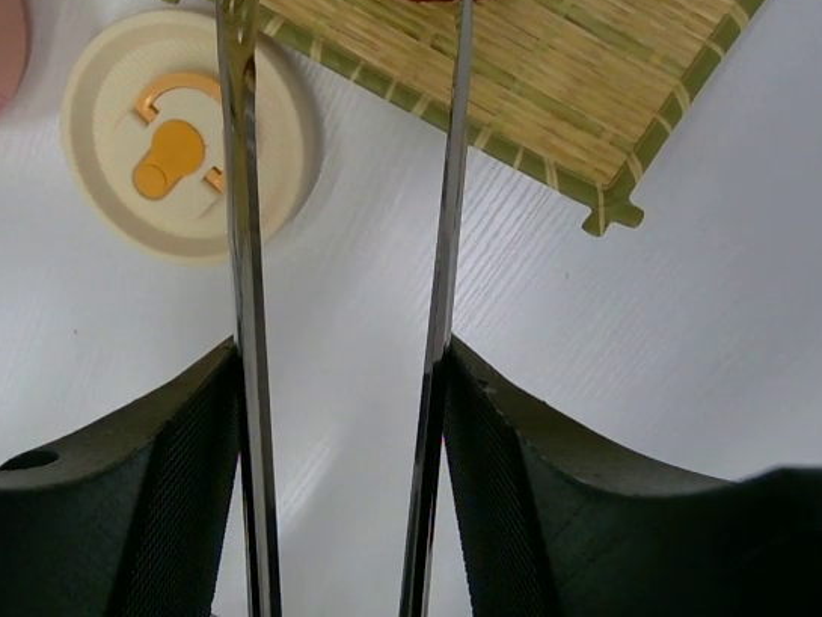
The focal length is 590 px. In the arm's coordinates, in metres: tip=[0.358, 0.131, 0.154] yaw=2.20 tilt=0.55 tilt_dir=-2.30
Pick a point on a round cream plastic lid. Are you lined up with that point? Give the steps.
Round cream plastic lid: pixel (142, 110)
Spot straight below the gripper: (382, 206)
Gap right in the image ≈ -0.107 m
Gap up in the image ≈ 0.043 m
Image right, in the arm's axes = (cos(yaw), sin(yaw)) = (cos(2.20), sin(2.20)) = (-0.589, 0.808)
Image up, in the arm's axes = (-sin(yaw), cos(yaw)) = (-0.808, -0.589)
Move = gap right · image right + gap up · image up = -0.107 · (-0.589, 0.808) + 0.043 · (-0.808, -0.589) = (0.028, -0.112) m
Goal = tip + move = (0.358, 0.131) + (0.028, -0.112) = (0.386, 0.019) m
Distance to move = √(0.028² + (-0.112)²) = 0.115 m
Lined up (within 0.02 m)? 0.115 ≥ 0.02, so no
